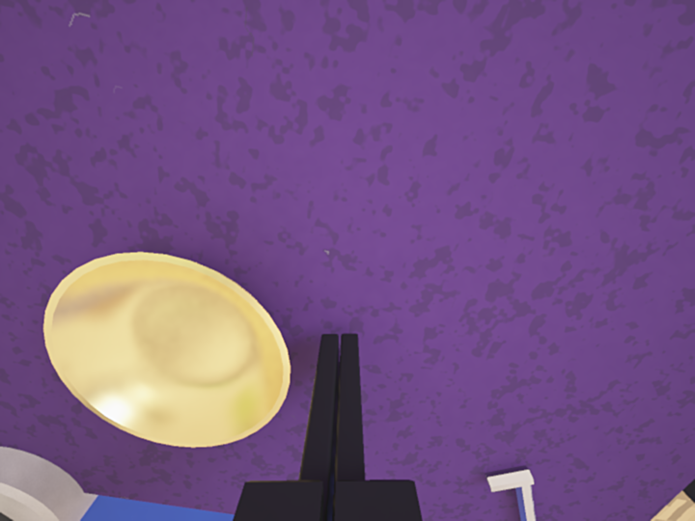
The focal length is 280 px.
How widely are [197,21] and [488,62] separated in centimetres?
10.5

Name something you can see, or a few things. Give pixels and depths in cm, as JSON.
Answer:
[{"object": "hex key", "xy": [521, 484], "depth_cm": 17.6}, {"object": "bowl", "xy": [167, 349], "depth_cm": 14.6}]

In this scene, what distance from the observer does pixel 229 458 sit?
18.2 cm

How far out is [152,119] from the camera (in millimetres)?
111

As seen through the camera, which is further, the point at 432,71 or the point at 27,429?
the point at 27,429

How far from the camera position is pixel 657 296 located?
0.451ft

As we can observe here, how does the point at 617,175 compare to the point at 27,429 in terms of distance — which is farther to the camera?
the point at 27,429

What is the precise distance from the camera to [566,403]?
6.42 inches

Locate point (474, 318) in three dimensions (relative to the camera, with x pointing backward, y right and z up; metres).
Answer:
(-0.143, 0.064, -0.029)

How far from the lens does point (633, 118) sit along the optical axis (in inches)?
4.31

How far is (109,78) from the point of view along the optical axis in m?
0.106

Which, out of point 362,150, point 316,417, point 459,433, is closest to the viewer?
point 316,417

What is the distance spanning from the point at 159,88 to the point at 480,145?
12.5 centimetres

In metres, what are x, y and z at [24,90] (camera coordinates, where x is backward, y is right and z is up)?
(-0.108, -0.122, 0.065)

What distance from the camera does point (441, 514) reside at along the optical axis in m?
0.202

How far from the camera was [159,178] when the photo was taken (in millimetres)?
119

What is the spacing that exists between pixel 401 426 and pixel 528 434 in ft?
0.255

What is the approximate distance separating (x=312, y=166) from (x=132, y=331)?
0.398ft
